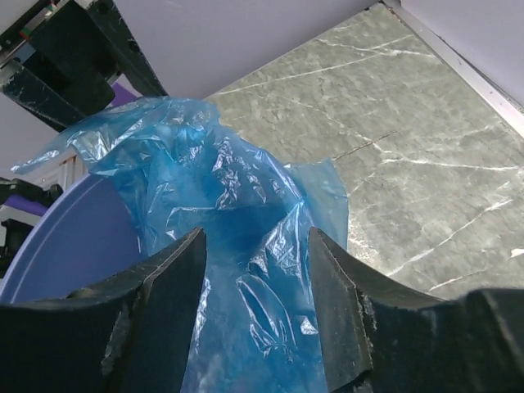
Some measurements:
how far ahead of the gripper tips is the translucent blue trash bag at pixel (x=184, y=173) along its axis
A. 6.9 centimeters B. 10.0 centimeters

A

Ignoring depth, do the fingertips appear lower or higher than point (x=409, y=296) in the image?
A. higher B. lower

A

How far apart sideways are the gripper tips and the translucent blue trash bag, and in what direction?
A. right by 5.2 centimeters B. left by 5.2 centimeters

B

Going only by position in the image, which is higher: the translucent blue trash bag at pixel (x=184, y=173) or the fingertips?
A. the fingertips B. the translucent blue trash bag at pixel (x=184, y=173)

B

